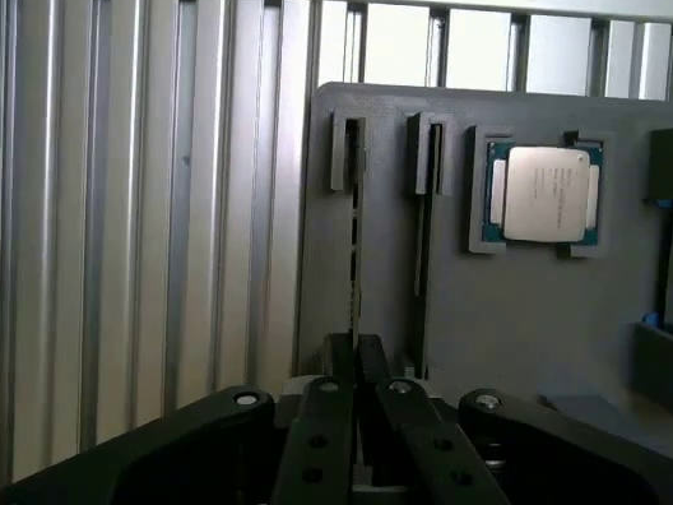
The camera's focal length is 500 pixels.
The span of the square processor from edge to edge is 2.0 in.
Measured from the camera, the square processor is 8.8 in away.
